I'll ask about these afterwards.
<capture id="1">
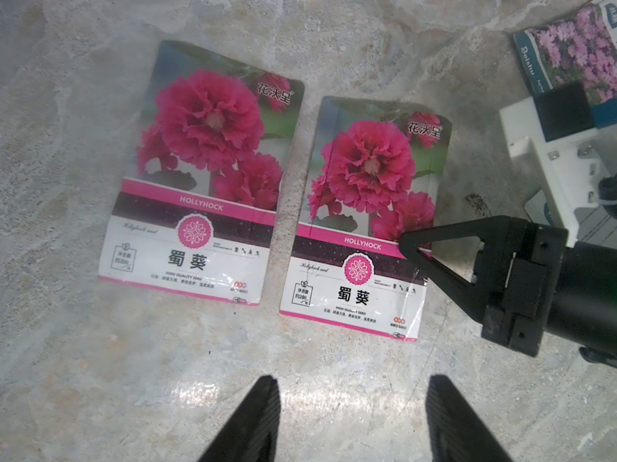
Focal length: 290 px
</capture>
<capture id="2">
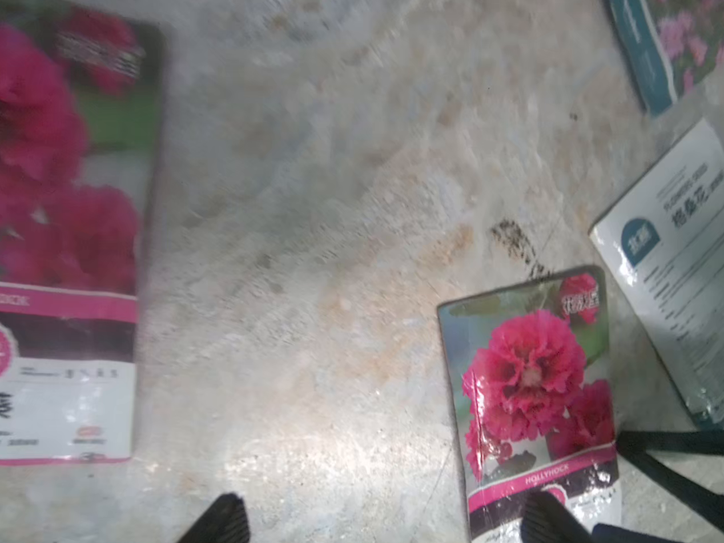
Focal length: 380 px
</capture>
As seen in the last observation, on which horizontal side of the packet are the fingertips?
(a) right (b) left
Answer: b
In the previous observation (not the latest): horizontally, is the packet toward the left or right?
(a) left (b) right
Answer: a
